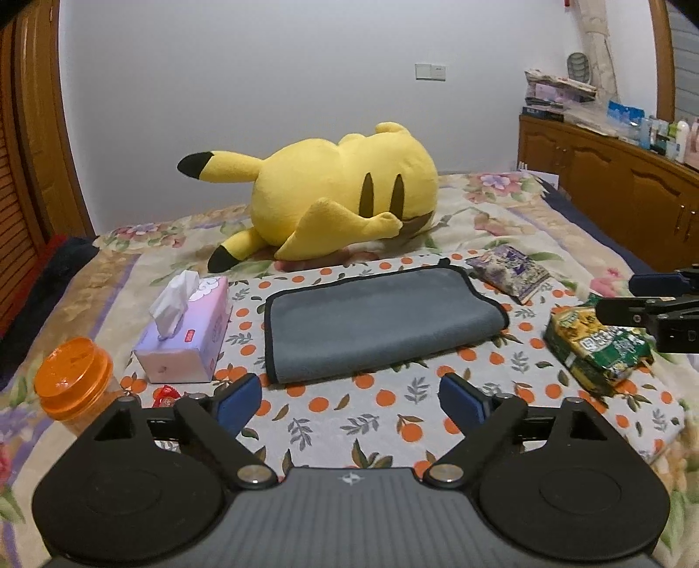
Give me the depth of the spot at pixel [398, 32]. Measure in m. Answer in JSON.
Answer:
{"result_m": 1.188}
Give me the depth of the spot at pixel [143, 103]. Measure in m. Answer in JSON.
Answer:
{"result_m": 1.131}
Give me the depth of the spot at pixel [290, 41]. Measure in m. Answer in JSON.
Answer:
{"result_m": 1.141}
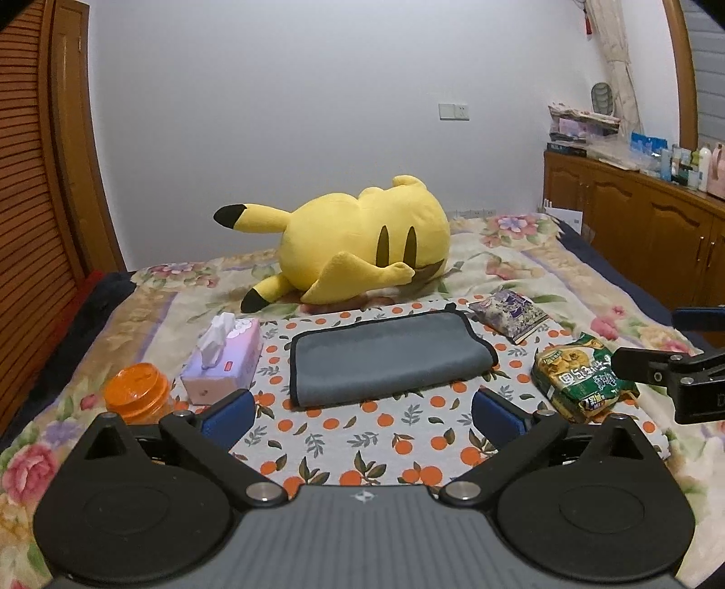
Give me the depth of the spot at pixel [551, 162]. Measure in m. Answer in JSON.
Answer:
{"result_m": 1.616}
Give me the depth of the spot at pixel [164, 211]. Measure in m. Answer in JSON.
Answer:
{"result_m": 1.541}
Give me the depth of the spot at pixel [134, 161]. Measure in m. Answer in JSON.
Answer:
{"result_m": 1.359}
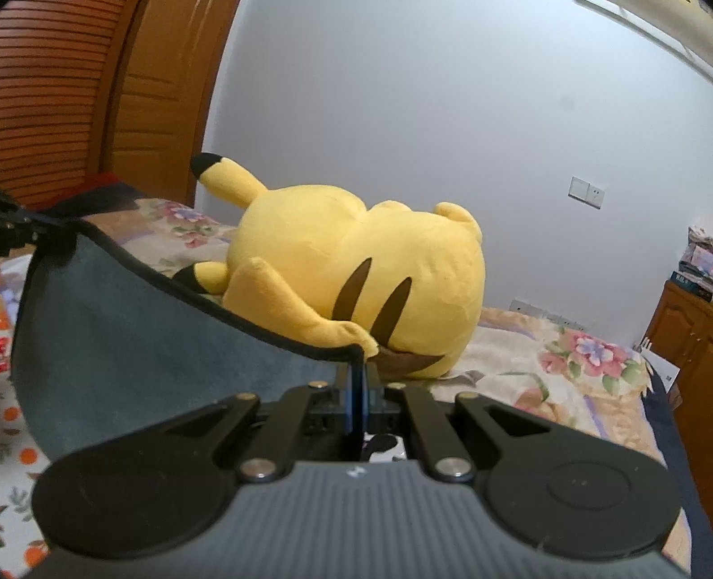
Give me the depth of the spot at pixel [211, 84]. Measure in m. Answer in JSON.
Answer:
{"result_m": 1.474}
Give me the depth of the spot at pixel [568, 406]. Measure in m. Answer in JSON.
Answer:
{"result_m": 0.443}
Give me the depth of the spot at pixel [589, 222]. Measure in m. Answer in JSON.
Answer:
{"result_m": 1.166}
